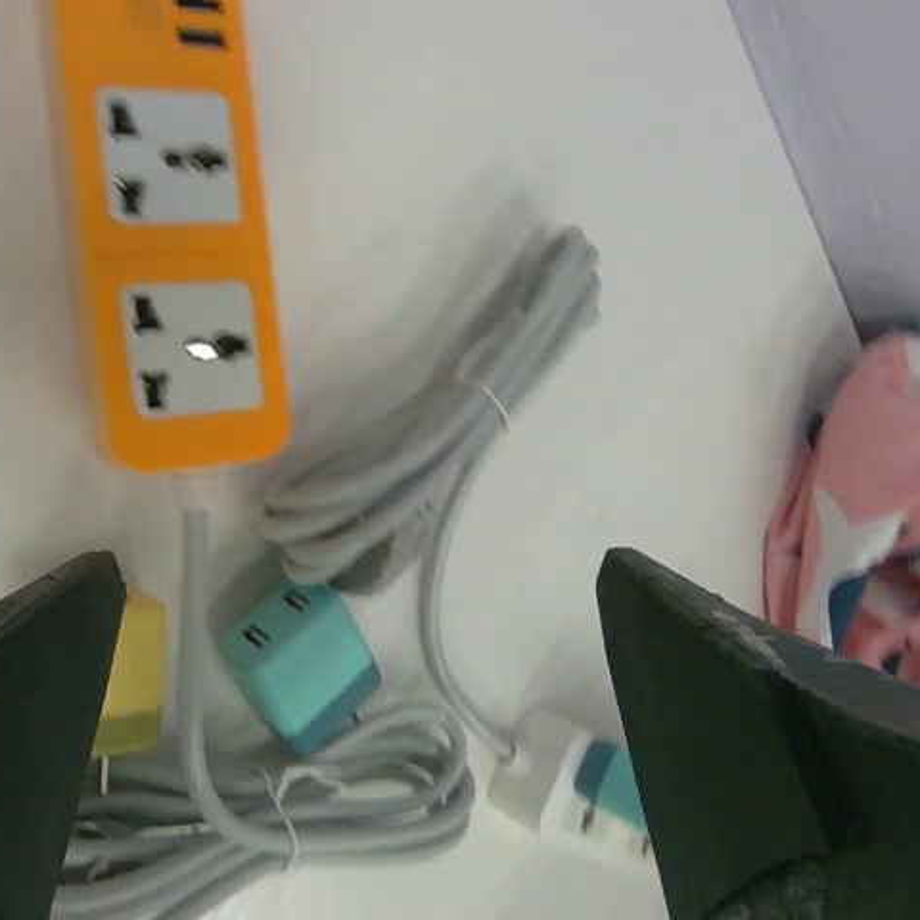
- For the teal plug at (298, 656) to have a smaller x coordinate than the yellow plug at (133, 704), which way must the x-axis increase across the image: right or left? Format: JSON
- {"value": "left"}
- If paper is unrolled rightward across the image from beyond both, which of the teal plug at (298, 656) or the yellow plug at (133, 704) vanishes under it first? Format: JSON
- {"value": "the yellow plug"}
